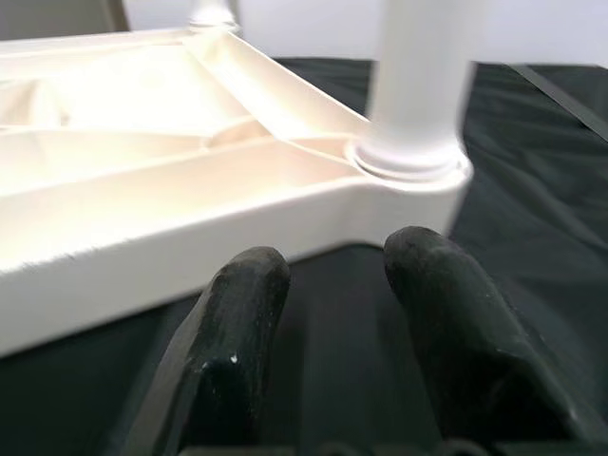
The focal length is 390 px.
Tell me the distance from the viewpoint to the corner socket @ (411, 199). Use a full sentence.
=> From where the picture was taken, the corner socket @ (411, 199) is about 15.9 cm away.
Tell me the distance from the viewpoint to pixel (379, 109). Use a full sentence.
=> From where the picture was taken, pixel (379, 109) is about 15.5 cm away.
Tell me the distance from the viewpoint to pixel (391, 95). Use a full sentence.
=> From where the picture was taken, pixel (391, 95) is about 14.7 cm away.
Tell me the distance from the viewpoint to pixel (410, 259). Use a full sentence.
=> From where the picture was taken, pixel (410, 259) is about 8.2 cm away.
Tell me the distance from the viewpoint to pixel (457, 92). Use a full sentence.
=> From where the picture was taken, pixel (457, 92) is about 14.4 cm away.
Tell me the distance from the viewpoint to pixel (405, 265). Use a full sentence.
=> From where the picture was taken, pixel (405, 265) is about 8.4 cm away.
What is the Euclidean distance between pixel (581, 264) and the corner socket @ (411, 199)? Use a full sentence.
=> As the crow flies, pixel (581, 264) to the corner socket @ (411, 199) is 9.8 cm.
